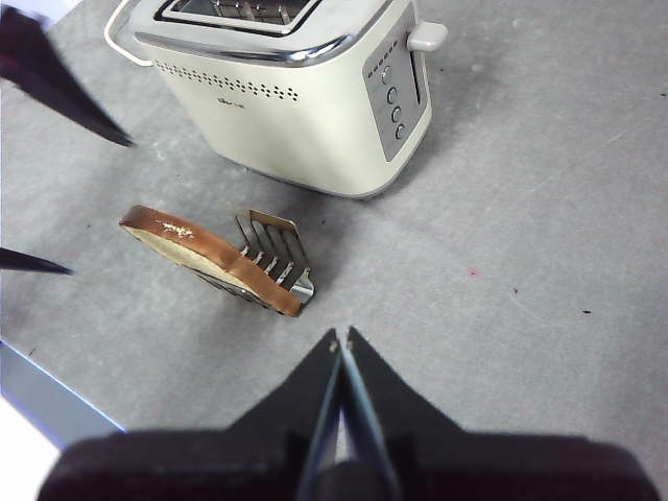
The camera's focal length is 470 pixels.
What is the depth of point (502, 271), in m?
0.394
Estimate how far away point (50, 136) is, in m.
0.691
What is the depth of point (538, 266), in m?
0.388
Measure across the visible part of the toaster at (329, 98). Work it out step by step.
Real size ≈ 24.5 cm
Edges: (177, 98), (430, 98)
Size in pixels = 430 − 177 = 253 px
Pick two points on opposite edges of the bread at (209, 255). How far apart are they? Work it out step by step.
Real size ≈ 15.9 cm
Edges: (126, 214), (299, 300)
Size in pixels = √((299 − 126)² + (300 − 214)²) = 193 px
